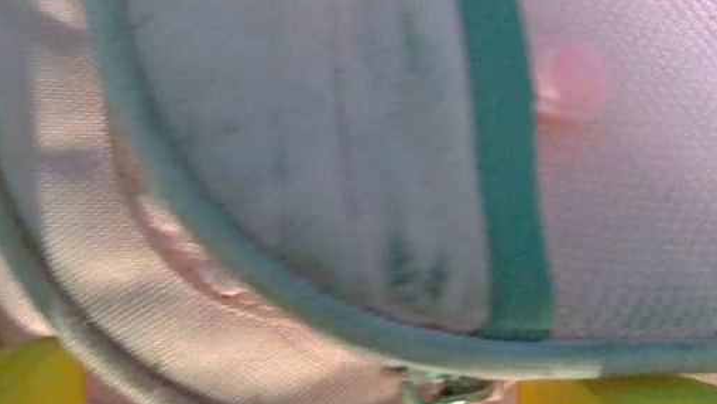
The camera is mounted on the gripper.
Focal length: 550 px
Needed: the hand-frame displacement taking the fingertips to the bag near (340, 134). Report lengths in millimeters.
For the jaws to reach the bag, they need to travel 6 mm to the right, 43 mm up and 1 mm forward.
